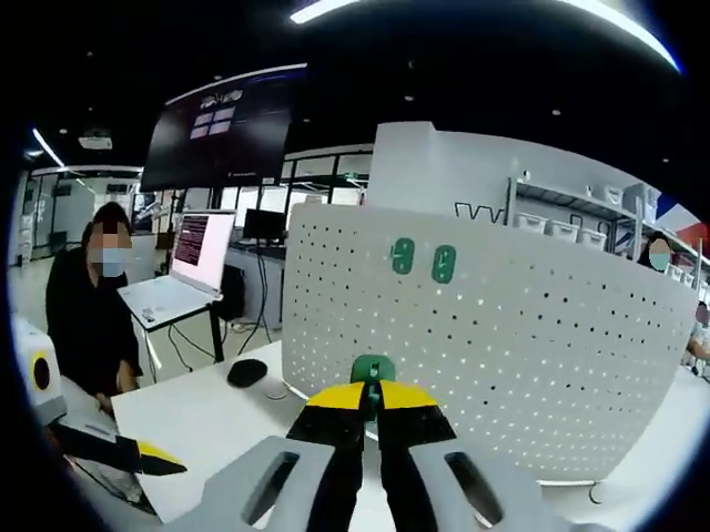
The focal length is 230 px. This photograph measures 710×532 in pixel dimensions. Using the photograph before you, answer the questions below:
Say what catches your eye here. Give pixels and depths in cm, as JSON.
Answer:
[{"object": "white perforated pegboard", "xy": [488, 333], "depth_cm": 24.2}]

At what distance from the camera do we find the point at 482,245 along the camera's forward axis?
0.240 metres

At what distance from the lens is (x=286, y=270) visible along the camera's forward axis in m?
0.402

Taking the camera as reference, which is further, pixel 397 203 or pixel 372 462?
pixel 397 203

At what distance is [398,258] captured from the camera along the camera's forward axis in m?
0.293

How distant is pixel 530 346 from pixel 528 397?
2.89 inches

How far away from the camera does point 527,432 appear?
0.686ft

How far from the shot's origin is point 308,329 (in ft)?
1.260

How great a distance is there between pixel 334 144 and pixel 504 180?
9.175 feet

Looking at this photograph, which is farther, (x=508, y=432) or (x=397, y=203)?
(x=397, y=203)

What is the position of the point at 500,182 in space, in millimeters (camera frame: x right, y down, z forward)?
(1503, -1020, 2226)

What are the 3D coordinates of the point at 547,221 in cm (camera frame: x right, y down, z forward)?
(163.4, -46.4, 165.3)

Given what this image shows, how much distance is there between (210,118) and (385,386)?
29.44 inches

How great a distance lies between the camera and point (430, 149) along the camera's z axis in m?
2.543

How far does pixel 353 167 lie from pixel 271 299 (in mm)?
2586

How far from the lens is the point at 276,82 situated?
0.421m

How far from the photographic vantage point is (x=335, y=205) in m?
0.336

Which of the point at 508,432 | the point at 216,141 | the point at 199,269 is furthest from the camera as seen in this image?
the point at 199,269
